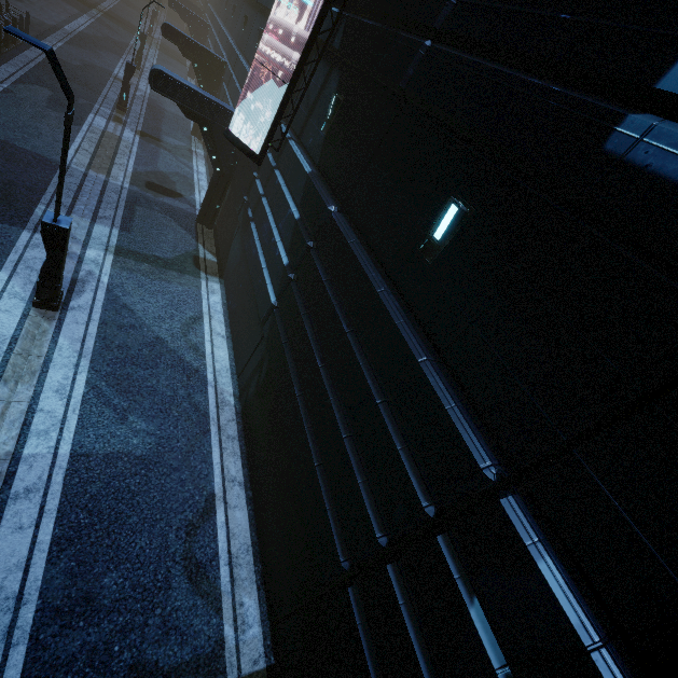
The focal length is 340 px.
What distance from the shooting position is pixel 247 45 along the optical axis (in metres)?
18.4

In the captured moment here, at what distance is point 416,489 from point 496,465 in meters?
1.06

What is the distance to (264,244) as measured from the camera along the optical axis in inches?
399

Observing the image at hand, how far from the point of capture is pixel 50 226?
7.46 metres

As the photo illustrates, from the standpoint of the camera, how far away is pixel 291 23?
10.6m

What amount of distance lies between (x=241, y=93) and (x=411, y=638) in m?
20.5

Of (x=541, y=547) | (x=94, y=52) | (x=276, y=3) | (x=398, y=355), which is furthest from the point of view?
(x=94, y=52)

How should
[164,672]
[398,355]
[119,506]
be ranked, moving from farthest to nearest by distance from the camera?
[119,506] → [164,672] → [398,355]

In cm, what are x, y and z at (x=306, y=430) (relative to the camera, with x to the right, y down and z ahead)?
(-61, 173, 650)

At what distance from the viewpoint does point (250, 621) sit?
6529 mm

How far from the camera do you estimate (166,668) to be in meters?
5.51

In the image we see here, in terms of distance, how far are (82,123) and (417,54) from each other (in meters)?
18.0

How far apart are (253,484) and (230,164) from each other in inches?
491

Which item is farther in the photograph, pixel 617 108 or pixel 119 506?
pixel 119 506

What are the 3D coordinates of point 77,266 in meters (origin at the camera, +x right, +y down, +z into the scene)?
(-7.78, -2.14, 10.26)

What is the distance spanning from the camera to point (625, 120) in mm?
3179

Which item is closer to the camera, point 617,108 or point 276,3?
point 617,108

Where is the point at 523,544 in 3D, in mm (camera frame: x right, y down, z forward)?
(1712, 1912, 3197)

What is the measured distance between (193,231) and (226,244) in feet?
6.79

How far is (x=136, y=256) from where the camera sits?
39.3 ft

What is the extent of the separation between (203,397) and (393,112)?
26.5 feet

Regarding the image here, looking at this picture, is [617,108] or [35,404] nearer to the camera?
[617,108]

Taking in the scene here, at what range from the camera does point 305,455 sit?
6349 millimetres
